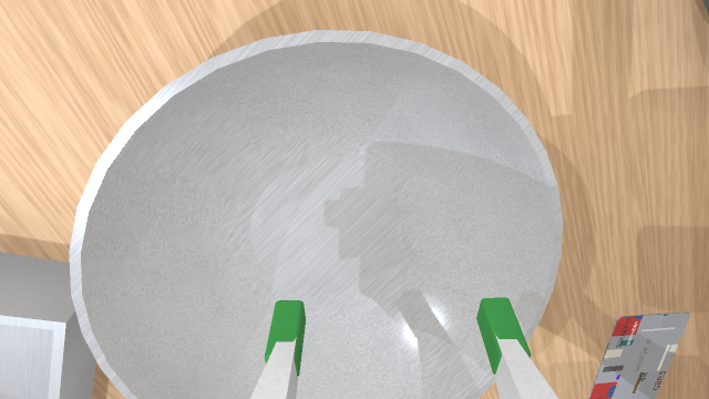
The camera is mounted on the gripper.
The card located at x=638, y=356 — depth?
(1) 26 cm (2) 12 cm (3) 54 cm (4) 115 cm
(1)

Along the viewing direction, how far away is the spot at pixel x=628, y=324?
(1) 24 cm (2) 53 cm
(1)

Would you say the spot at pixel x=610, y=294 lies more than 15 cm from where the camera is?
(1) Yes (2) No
(1)

